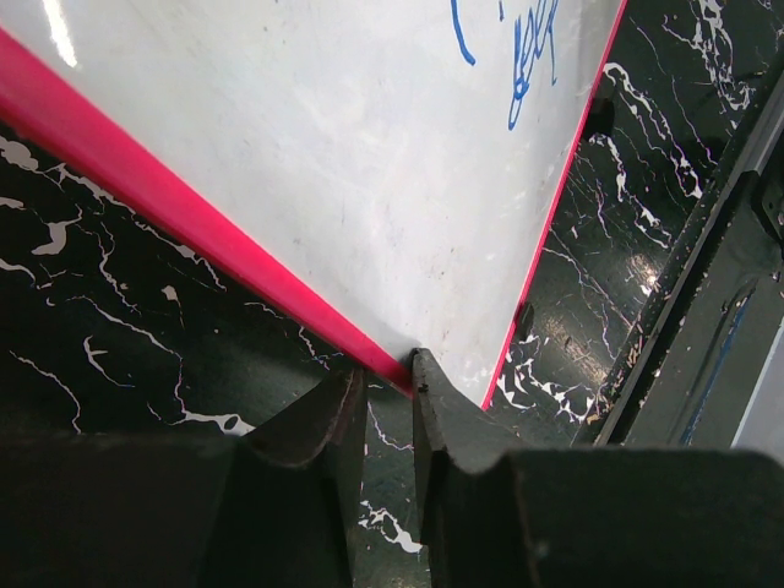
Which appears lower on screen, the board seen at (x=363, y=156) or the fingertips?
The fingertips
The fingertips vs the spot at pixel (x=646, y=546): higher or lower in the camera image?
Higher
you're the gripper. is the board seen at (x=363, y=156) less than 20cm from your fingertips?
Yep
